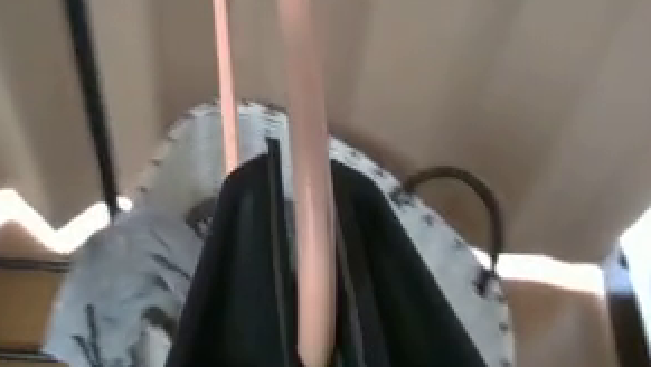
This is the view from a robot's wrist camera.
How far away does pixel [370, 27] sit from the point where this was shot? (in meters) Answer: The depth is 0.883 m.
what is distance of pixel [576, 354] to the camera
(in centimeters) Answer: About 126.2 cm from the camera.
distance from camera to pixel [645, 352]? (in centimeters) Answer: About 123.0 cm from the camera.
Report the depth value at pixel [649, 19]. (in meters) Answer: I'd say 0.883 m.
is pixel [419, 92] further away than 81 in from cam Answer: No
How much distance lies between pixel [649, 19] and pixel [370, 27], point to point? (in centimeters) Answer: About 31.6 cm.
